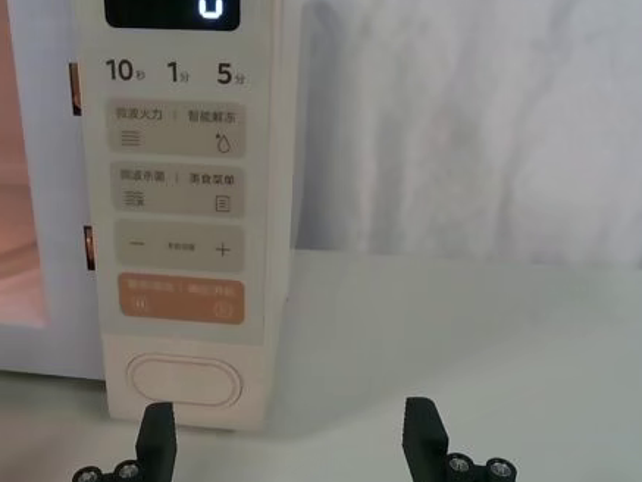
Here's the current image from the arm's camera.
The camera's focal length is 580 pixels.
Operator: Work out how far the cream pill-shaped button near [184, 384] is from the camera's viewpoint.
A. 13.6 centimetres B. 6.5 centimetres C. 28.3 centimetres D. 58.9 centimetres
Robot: C
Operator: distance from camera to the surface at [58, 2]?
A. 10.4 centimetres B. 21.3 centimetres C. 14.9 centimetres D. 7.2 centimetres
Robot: B
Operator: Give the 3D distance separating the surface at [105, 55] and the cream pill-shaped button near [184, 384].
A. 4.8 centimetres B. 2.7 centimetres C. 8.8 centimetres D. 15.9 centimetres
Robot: D
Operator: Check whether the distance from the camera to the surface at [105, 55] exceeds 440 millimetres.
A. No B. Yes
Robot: A
